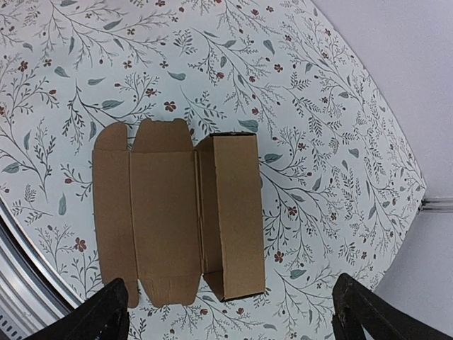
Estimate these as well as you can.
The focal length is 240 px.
With respect to the fingers, the box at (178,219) is located on the left.
The approach-axis offset between the TCP and the box is 19.5 cm.
